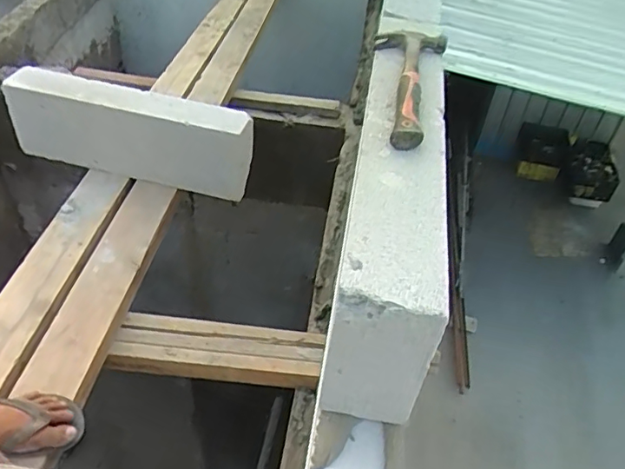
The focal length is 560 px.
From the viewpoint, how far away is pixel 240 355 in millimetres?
1072

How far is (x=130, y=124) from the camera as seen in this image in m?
1.254

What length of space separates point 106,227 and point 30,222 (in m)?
1.113

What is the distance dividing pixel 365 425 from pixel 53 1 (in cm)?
222.9

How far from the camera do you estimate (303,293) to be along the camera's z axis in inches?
91.68

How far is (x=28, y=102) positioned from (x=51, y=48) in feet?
3.873

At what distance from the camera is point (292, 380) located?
1.081 m

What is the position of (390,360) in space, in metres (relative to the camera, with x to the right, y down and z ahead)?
(0.074, 0.120, 0.532)

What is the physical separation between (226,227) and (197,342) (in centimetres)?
102.6

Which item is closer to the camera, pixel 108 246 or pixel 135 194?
pixel 108 246

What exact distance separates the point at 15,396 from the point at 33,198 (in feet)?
4.756

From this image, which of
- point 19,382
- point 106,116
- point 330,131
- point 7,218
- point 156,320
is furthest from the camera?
point 7,218

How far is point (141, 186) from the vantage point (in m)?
1.348

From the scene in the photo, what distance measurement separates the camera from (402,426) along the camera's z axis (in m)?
0.609

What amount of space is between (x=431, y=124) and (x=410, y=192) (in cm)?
15.0

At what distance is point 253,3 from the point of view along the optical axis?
2.109 m

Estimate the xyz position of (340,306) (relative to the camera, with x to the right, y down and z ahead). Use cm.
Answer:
(2.5, 6.4, 49.9)

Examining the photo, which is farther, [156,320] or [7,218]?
[7,218]

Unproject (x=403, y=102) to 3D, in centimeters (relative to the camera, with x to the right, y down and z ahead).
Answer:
(10.9, -16.0, 67.0)

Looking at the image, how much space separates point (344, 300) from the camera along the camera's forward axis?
497mm

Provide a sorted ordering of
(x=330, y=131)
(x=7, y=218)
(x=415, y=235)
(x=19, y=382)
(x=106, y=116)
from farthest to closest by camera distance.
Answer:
(x=7, y=218), (x=330, y=131), (x=106, y=116), (x=19, y=382), (x=415, y=235)

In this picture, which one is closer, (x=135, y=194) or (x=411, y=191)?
(x=411, y=191)

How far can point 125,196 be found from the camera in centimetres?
134.5
